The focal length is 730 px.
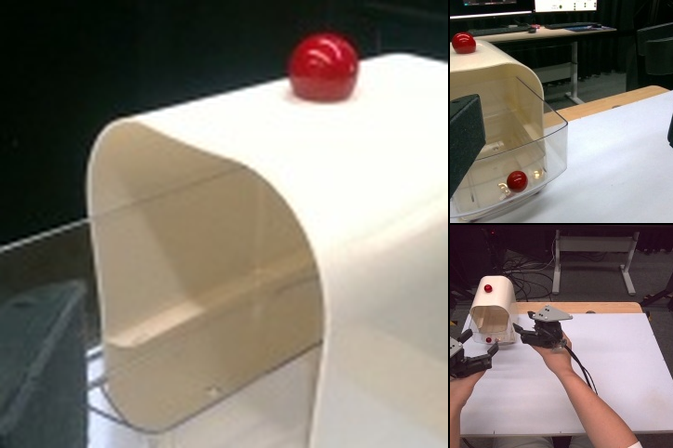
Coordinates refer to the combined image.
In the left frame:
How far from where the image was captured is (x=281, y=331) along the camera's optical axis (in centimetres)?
39.8

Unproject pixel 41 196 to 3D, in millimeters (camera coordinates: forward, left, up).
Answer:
(1345, 335, 48)

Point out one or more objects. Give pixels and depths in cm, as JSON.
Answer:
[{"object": "hood", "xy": [395, 328], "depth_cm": 24.9}]

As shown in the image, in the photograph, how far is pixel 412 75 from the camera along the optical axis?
318 millimetres

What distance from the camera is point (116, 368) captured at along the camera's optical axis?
325 mm

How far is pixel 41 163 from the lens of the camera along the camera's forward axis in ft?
4.306

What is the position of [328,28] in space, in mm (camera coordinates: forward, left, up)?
(1413, -193, 363)

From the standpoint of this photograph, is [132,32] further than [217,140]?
Yes

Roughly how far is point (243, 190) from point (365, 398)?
137 millimetres

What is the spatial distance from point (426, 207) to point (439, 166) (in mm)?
19

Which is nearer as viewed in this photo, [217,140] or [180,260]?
[217,140]

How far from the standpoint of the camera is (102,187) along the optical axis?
29.9 centimetres

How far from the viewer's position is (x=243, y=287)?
37.4 centimetres

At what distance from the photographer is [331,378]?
0.230m

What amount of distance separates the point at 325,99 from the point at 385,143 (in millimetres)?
35

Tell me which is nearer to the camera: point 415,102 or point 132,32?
point 415,102

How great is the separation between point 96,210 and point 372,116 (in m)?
0.116

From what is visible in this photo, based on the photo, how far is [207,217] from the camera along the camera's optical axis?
0.346m
